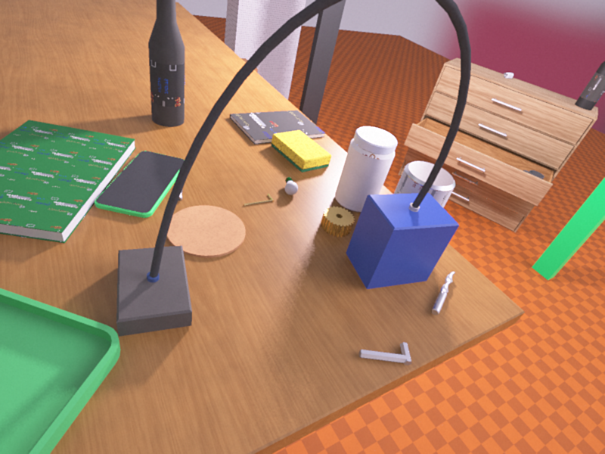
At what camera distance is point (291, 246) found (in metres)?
0.529

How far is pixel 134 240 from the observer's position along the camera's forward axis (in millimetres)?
477

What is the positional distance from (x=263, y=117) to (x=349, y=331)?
21.20 inches

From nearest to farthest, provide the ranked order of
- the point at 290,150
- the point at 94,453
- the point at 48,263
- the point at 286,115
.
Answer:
the point at 94,453, the point at 48,263, the point at 290,150, the point at 286,115

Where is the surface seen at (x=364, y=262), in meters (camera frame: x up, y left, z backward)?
(-0.047, -0.080, -0.494)

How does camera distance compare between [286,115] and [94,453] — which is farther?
[286,115]

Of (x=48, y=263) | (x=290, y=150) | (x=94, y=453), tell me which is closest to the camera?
(x=94, y=453)

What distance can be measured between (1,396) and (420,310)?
1.423ft

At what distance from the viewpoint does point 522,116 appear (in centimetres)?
182.0

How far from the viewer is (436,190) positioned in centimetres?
51.7

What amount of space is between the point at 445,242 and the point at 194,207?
34.5cm

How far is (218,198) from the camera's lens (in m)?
0.580

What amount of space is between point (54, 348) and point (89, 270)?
0.101 meters

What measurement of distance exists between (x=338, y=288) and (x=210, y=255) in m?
0.167

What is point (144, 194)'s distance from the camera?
0.539m

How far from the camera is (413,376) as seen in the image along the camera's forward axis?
432mm

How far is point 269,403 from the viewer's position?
35.4cm

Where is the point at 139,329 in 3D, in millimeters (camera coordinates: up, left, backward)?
(-101, 161, -376)

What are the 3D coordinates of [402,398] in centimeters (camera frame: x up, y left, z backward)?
(-53.1, -31.1, -118.0)

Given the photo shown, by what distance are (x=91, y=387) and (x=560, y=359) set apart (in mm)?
1645

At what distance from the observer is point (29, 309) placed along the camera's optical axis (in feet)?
1.210

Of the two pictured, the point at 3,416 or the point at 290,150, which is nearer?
the point at 3,416

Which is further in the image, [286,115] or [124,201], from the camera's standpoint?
[286,115]
